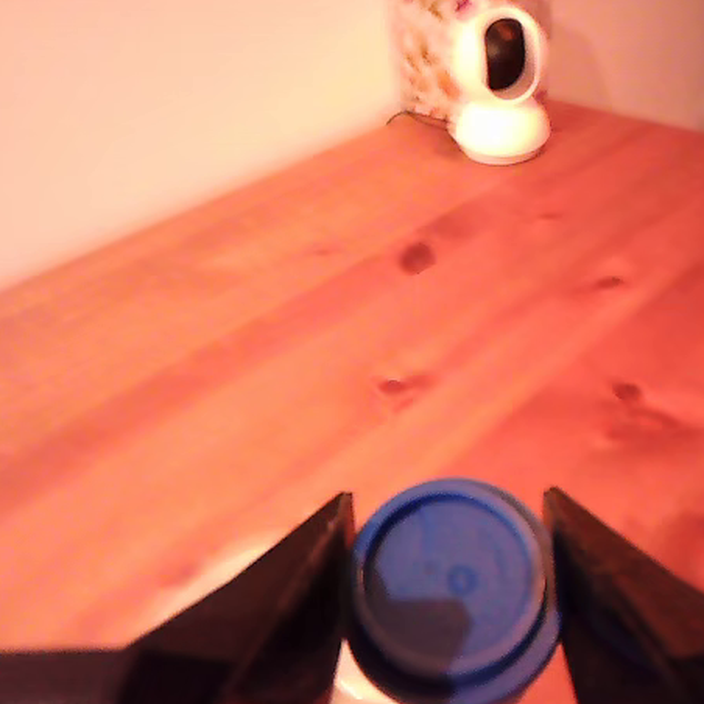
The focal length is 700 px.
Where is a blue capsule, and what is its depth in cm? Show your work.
Position in the image: (450, 594)
Edge pixels: (341, 619), (555, 587)
Span in the image = √((555 - 341)² + (619 - 587)²) = 216 px
Physical span ≈ 3.4 cm
Distance from the camera = focal length · physical span / span in the image = 700 · 3.4 / 216 = 11.0 cm
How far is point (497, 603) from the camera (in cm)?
10.8
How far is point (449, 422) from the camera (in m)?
0.374
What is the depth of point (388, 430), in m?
0.374
